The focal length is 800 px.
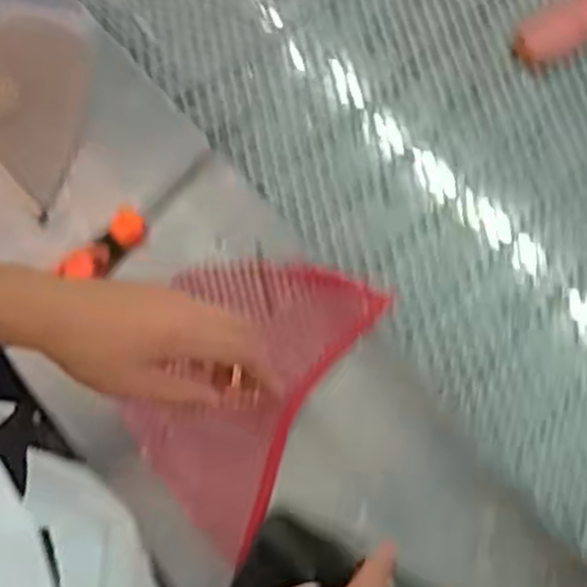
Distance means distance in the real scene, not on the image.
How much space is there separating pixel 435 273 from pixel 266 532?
256 mm

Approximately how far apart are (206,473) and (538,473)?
0.262 meters

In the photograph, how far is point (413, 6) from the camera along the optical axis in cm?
80.7

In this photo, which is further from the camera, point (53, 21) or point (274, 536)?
point (53, 21)

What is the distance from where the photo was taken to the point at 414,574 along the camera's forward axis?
0.622 meters

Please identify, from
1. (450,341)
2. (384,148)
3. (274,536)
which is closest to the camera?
(274,536)

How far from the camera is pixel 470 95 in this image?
78.0 cm

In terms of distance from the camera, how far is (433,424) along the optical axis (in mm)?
669

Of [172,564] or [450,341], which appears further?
[450,341]

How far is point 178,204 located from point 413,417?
0.282 m

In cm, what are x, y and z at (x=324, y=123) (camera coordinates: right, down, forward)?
(3.1, -16.9, 77.9)

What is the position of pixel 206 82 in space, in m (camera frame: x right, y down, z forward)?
(-0.088, -0.211, 0.785)

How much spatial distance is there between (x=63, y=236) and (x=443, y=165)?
362mm

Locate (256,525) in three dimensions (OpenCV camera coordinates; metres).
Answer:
(-0.026, 0.167, 0.631)

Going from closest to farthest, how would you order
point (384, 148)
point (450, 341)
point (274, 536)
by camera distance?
point (274, 536) < point (450, 341) < point (384, 148)

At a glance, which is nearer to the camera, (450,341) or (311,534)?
(311,534)

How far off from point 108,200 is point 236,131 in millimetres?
135

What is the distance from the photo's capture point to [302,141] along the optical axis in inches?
30.36

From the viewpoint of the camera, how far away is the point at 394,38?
31.62 inches

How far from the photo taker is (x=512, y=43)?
779mm

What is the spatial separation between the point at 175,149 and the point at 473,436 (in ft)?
1.207

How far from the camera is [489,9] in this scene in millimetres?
797

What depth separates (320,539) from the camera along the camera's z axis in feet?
2.073
